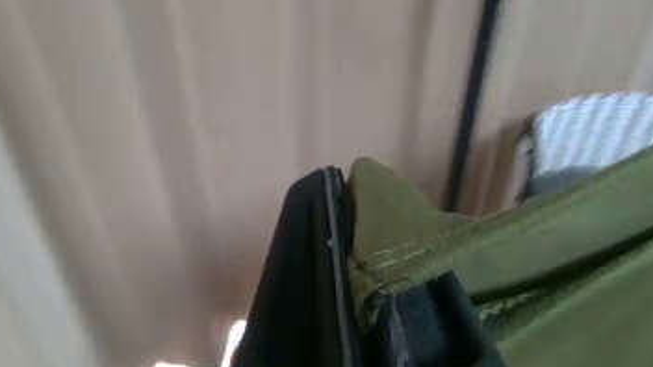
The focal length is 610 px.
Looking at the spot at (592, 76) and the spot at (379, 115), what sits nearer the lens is the spot at (379, 115).
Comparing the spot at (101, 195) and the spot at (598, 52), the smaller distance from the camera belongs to the spot at (101, 195).
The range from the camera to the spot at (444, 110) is 1014 mm.
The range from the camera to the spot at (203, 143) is 830 mm.
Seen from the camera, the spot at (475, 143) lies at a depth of 1104 mm.
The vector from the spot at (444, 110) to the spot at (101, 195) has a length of 554 mm.
